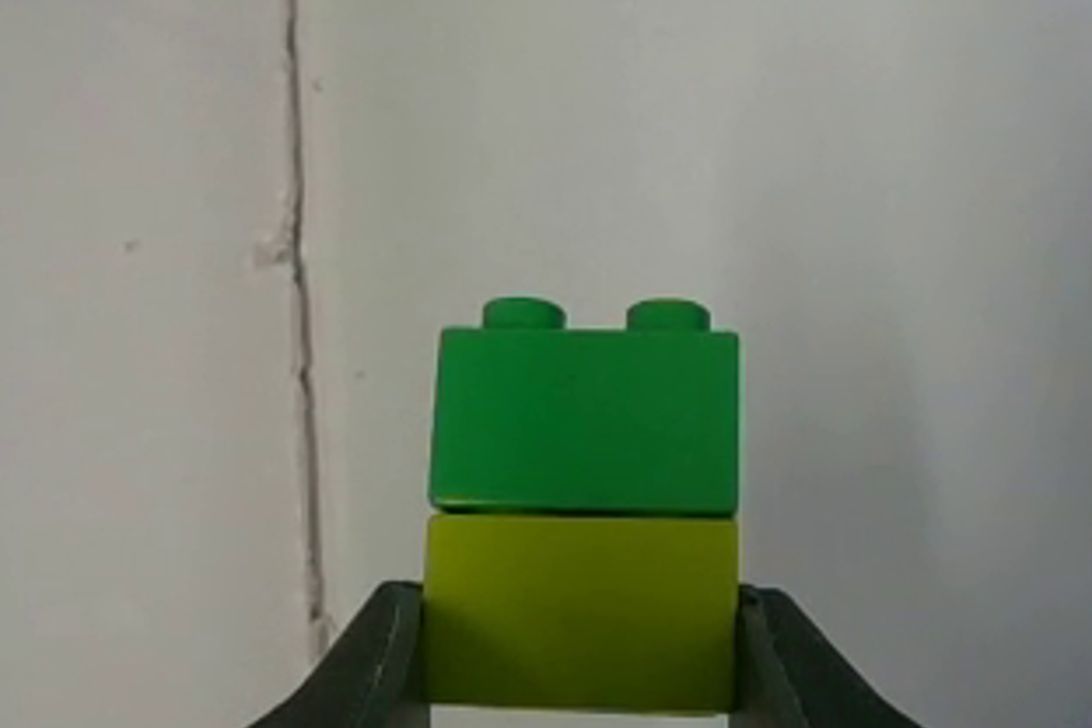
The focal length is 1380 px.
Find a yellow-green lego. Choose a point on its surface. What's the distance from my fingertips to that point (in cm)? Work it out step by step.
Where the fingertips would meet: pixel (584, 627), depth ≈ 14.9 cm
Yellow-green lego: pixel (551, 610), depth ≈ 13.8 cm
Ahead = object depth - fingertip depth = 13.8 - 14.9 = -1.1 cm
Right of the fingertips ≈ -0.3 cm
Down from the fingertips ≈ -0.3 cm
Straight-line distance = sqrt(ahead^2 + right^2 + down^2) = sqrt((-1.1)^2 + (-0.3)^2 + (-0.3)^2) = 1.2 cm
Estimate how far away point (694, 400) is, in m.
0.142
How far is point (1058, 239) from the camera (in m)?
0.288
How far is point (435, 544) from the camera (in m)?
0.140
